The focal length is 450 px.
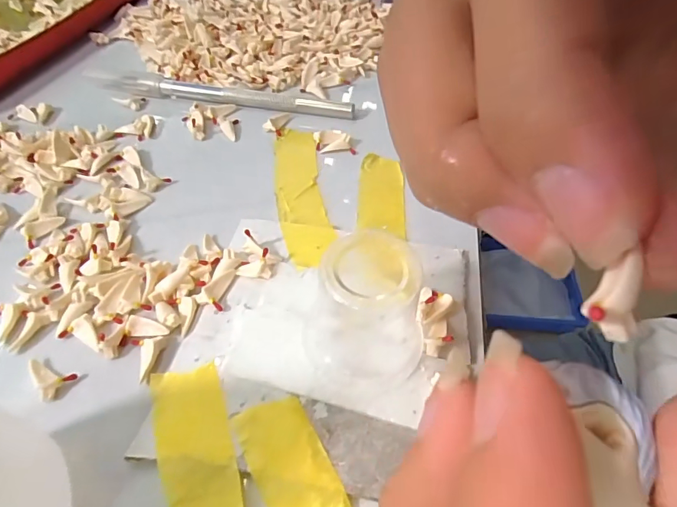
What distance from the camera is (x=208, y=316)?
15.3cm

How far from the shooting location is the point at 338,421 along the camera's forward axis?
0.128 meters

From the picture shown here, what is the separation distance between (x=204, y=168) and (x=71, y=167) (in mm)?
58

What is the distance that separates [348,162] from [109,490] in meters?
0.154

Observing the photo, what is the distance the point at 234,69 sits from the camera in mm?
250

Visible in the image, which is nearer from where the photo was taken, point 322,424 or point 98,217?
point 322,424

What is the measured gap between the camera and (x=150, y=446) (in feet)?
0.407

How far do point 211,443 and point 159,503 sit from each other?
18 mm

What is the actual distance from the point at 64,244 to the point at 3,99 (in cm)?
13.6

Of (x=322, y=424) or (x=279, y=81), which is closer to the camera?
(x=322, y=424)

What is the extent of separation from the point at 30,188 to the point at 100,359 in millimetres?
97

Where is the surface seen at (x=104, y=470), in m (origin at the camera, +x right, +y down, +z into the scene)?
(-0.063, 0.059, 0.121)

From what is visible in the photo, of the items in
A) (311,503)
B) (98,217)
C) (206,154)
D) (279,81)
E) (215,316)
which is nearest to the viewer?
(311,503)

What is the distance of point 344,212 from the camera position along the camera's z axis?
0.612ft

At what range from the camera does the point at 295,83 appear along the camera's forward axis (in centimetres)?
25.0

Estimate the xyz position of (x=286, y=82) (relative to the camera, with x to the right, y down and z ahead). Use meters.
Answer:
(-0.029, -0.095, 0.248)

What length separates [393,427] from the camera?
5.00 inches

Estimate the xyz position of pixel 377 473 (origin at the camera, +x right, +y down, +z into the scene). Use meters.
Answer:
(0.010, 0.060, 0.121)

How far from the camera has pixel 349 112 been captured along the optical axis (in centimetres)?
22.8

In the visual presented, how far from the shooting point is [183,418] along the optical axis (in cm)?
12.7

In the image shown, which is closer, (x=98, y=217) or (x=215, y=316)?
(x=215, y=316)

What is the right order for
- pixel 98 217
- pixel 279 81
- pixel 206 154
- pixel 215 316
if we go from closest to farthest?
pixel 215 316 → pixel 98 217 → pixel 206 154 → pixel 279 81

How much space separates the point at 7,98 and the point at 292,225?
190 mm
